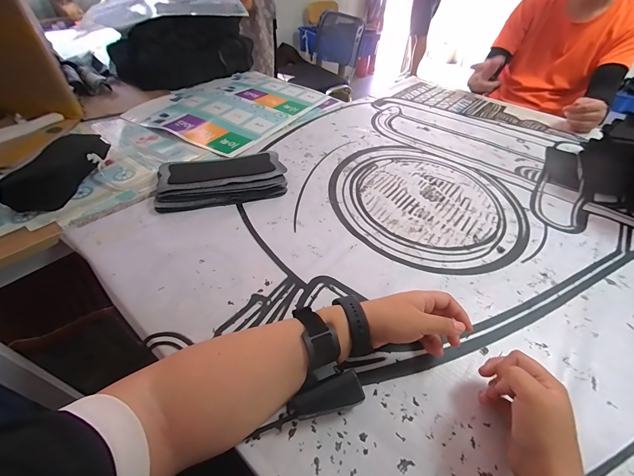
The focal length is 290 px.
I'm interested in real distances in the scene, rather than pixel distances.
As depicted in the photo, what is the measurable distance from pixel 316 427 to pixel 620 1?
1657mm

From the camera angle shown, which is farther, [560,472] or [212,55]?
[212,55]

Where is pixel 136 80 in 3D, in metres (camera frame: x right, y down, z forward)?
(-0.538, -0.470, 0.874)

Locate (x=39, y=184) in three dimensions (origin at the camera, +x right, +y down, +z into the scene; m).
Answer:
(-0.471, -0.091, 0.496)

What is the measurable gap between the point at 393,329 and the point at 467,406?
12.3 cm

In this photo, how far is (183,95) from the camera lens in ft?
2.880

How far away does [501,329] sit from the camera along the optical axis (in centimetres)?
39.4

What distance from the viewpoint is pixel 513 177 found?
0.656 metres

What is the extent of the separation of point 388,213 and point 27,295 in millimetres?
838

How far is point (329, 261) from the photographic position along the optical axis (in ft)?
1.494

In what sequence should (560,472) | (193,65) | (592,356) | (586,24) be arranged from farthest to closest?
(586,24) → (193,65) → (592,356) → (560,472)

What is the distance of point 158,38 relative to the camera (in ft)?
2.499

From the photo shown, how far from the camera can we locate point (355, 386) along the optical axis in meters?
0.297

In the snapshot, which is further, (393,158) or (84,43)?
(84,43)

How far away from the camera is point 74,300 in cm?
75.2

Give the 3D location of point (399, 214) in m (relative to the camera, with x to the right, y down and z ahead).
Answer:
(0.154, -0.044, 0.542)

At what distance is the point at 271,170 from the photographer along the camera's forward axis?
558mm

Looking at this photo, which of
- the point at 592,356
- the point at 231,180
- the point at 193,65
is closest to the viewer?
the point at 592,356

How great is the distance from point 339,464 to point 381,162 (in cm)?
56.2

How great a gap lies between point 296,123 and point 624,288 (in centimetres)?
73.3

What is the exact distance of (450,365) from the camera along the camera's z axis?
13.93 inches

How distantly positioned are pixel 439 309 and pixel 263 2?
53.72 inches

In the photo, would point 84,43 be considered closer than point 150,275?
No
